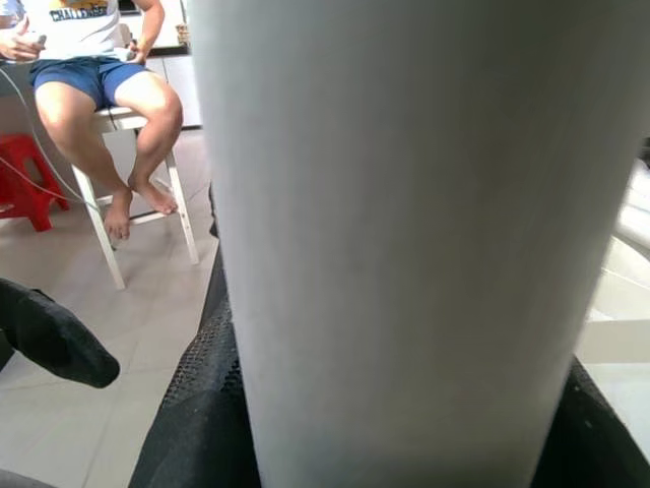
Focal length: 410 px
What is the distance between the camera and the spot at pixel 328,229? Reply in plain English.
In camera coordinates, the spot at pixel 328,229 has a depth of 0.048 m.
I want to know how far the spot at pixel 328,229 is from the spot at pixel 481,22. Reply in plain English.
The spot at pixel 328,229 and the spot at pixel 481,22 are 0.026 m apart.
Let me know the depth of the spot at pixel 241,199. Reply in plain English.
The spot at pixel 241,199 appears at a camera distance of 0.052 m.
